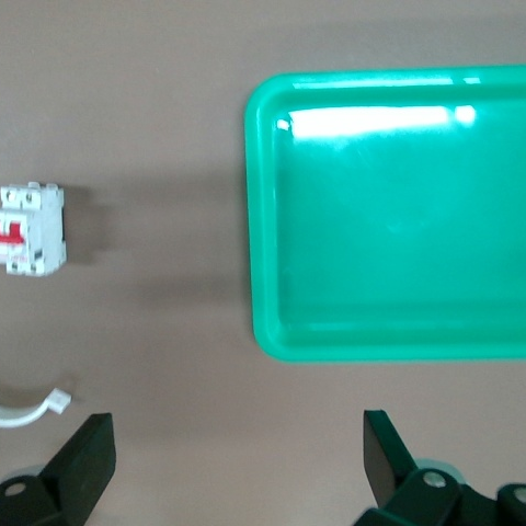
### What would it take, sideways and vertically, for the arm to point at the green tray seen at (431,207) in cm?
16.9 right; 8.6 up

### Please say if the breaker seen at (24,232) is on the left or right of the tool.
left

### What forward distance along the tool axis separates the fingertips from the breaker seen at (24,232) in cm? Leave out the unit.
20.5

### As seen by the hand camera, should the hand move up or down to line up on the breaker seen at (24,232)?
up

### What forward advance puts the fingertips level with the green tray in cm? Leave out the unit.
24.6

